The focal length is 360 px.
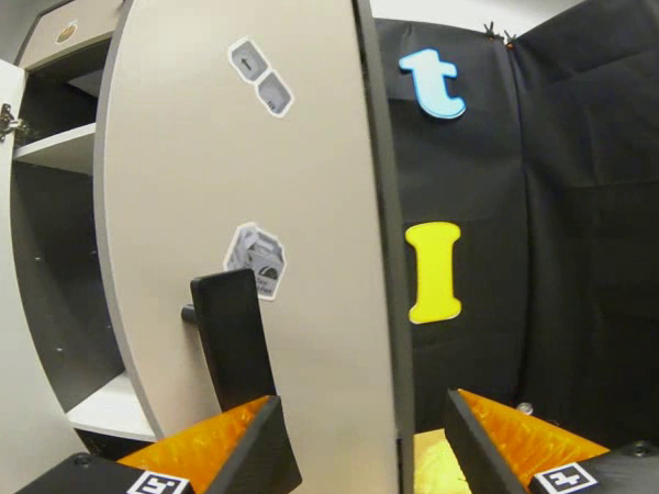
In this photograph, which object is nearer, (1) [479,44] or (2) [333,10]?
(2) [333,10]

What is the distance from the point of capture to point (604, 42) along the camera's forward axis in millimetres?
564

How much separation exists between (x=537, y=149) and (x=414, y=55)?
0.53m

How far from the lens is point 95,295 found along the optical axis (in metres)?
0.55

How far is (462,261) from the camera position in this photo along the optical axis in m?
1.00

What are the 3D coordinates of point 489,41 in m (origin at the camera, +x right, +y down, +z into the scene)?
(0.579, -0.876, 1.001)

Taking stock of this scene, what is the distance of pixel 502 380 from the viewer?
1035mm

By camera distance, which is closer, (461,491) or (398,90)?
(461,491)

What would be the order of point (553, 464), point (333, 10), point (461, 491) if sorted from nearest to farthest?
1. point (553, 464)
2. point (333, 10)
3. point (461, 491)

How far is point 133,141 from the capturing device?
141 millimetres

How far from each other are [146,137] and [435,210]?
924 millimetres

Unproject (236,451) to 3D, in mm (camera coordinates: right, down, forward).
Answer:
(-32, 76, 94)

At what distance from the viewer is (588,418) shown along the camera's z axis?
2.408 feet

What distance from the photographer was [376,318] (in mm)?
329

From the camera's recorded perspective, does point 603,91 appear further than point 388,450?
Yes

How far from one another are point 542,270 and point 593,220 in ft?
0.89

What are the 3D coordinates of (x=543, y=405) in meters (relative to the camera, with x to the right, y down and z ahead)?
(0.726, 0.630, 0.937)

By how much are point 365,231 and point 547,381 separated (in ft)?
3.49

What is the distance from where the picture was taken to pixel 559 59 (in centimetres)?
75.8

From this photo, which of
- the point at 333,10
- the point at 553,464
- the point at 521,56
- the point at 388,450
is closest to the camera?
the point at 553,464

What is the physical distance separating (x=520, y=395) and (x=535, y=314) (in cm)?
37.2

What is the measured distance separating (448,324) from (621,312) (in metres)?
0.52

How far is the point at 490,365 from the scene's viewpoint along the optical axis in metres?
1.02
